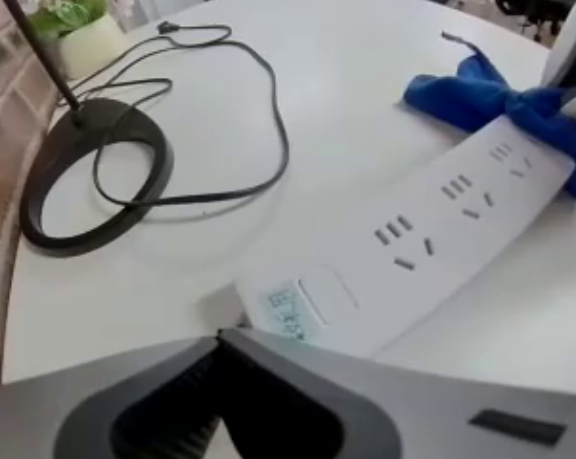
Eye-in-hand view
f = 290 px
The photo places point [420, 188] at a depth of 14 centimetres.
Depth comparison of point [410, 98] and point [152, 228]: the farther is point [410, 98].
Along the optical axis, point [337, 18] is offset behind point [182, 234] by 18 centimetres.
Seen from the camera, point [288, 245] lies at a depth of 16 centimetres.
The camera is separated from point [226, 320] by 14 centimetres.
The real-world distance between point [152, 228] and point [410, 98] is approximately 22 centimetres.
